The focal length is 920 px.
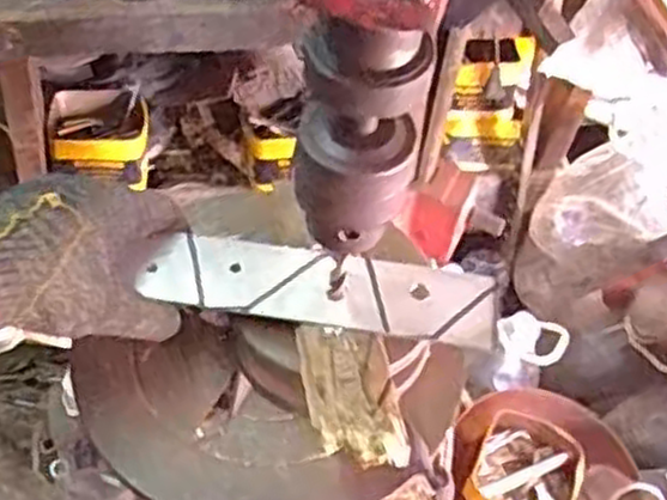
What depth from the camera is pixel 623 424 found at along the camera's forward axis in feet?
3.931

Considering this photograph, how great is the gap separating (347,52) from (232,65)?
82.4 centimetres

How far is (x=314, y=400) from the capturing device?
49.3 cm

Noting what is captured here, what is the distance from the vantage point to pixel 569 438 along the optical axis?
106.7 cm

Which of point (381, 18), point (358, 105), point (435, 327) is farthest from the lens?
point (435, 327)

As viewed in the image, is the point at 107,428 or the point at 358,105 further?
the point at 107,428

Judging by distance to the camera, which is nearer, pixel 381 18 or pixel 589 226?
pixel 381 18

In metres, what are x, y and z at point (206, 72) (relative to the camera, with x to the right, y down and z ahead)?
(-0.165, -0.231, 1.187)

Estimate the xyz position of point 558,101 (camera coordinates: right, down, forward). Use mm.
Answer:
(284, -188, 1175)

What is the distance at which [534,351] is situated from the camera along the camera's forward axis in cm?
121.2

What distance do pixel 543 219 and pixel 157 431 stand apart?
2.744ft

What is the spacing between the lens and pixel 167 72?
1.218 metres

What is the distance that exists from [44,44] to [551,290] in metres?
0.774

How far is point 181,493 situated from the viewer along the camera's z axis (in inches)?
20.79

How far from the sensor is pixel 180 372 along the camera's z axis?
0.577 metres

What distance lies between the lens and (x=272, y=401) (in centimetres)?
56.4

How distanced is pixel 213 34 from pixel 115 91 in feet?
0.972

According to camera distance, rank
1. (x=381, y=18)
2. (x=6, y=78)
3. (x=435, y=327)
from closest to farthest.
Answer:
(x=381, y=18), (x=435, y=327), (x=6, y=78)

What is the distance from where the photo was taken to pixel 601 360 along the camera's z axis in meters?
1.231

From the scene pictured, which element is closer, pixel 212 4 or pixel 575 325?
pixel 212 4

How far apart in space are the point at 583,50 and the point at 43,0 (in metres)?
0.592

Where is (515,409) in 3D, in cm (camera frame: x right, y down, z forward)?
(20.9, 18.4, 107.1)

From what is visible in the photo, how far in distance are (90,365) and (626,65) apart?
0.793m
